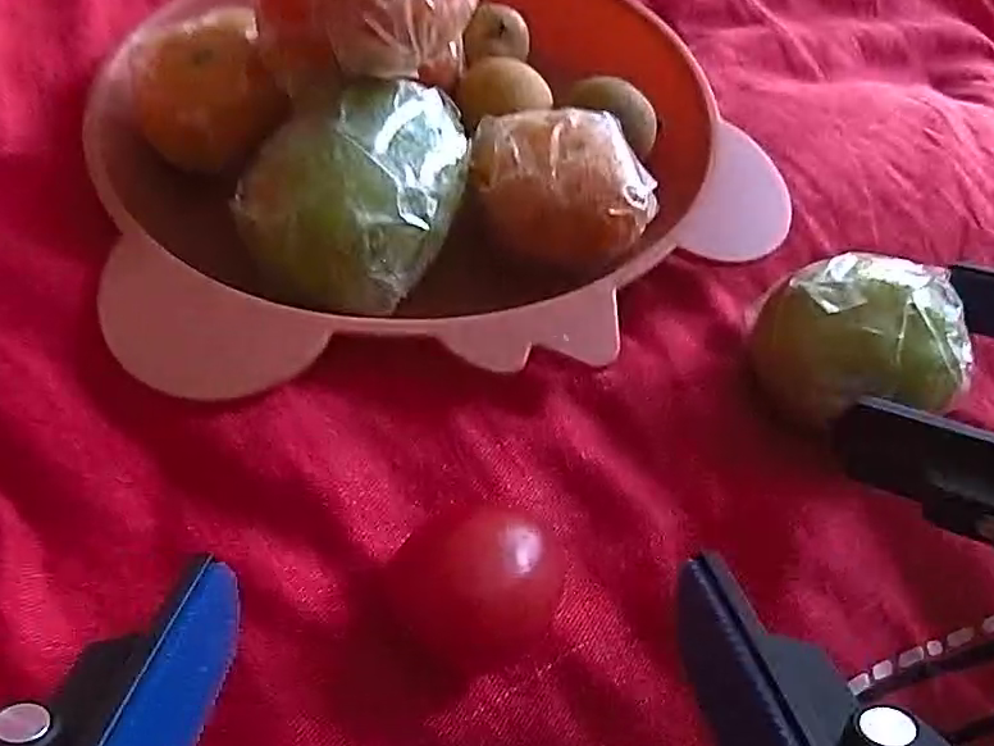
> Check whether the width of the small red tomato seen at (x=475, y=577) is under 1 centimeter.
No
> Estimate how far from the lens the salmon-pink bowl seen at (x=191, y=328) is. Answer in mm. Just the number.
140
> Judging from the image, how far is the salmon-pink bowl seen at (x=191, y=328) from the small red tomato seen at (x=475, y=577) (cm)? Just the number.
6.8
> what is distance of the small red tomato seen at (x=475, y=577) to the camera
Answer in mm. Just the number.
122
